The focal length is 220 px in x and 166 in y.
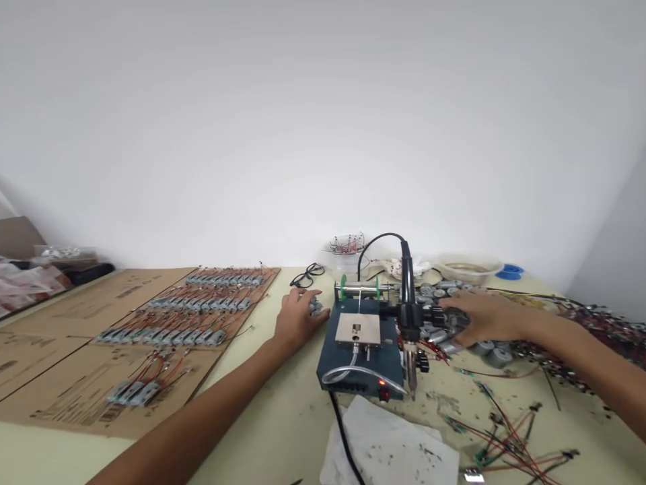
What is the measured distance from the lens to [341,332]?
33.4 cm

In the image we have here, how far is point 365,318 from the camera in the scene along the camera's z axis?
35.8 cm

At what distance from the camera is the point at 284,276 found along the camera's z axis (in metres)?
0.692

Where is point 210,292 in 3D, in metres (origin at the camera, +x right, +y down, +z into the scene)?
(-0.315, 0.187, 0.615)

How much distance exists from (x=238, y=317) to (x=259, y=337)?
3.19 inches

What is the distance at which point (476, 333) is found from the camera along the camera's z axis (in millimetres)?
313

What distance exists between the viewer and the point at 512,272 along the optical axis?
542mm

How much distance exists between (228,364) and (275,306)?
0.182m

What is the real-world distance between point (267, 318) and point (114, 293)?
568mm

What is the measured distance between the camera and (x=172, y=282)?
0.727 meters

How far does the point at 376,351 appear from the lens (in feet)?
1.045

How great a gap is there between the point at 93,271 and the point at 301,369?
39.06 inches

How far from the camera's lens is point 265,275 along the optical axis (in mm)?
695

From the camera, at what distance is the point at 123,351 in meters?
0.451

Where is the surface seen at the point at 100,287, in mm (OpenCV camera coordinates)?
(-771, 209, 762)

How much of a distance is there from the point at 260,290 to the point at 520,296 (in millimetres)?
601

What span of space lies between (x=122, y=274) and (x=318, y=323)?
90.7cm

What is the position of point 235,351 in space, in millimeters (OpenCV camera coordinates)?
(-172, 282, 433)
